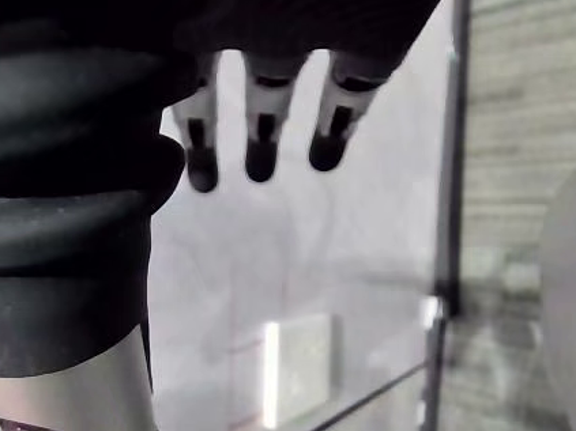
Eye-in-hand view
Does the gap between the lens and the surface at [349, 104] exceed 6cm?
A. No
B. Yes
B
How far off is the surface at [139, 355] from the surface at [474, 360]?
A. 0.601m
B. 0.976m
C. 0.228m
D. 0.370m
A
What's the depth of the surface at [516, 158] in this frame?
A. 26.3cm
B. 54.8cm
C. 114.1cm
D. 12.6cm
B
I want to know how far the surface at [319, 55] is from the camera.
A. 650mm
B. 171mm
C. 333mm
C
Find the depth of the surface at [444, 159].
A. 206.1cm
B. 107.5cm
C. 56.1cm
C
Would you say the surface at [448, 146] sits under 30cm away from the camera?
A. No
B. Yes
A
